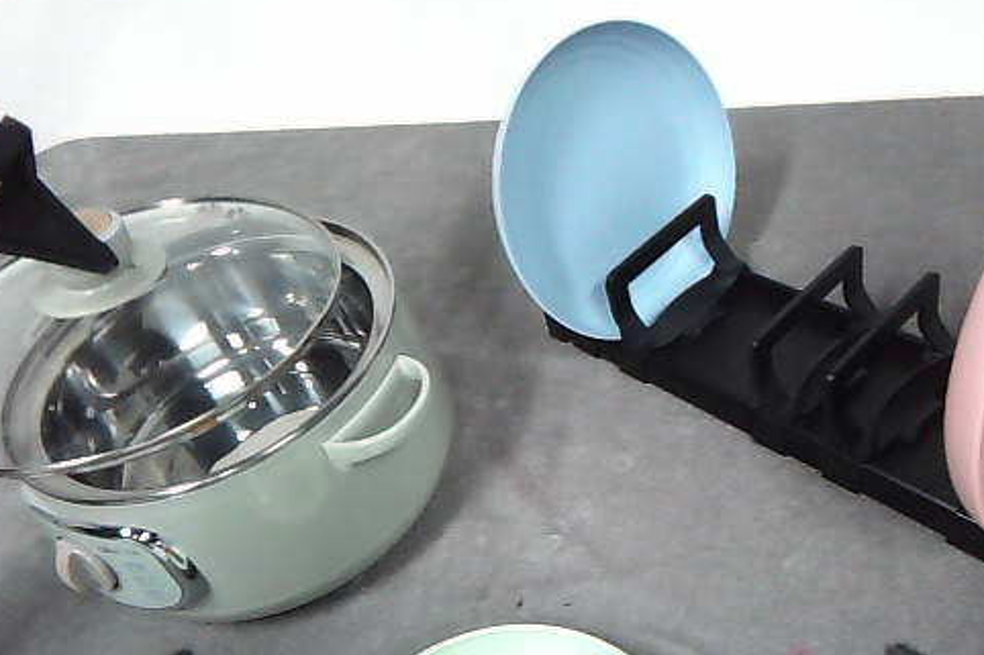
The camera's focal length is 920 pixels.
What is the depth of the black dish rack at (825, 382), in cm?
53.4
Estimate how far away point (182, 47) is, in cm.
97.8
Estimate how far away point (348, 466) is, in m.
0.497
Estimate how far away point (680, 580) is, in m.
0.528
